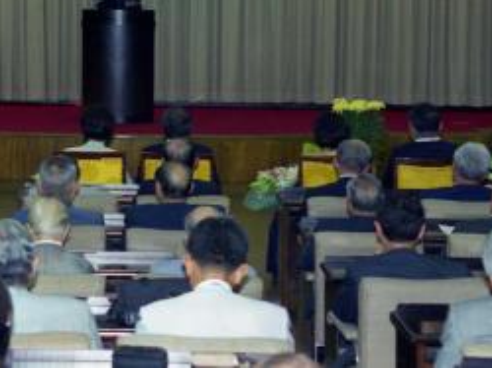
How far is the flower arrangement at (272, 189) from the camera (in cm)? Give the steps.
Edges: (293, 164), (251, 210)
Actual size ~ 39.7 cm
Size in pixels = sqrt((293 - 251)**2 + (210 - 164)**2) = 62 px
Focal length ~ 1500 px
Depth = focal length * actual size / size in pixels = 1500 * 39.7 / 62 = 960.5 cm
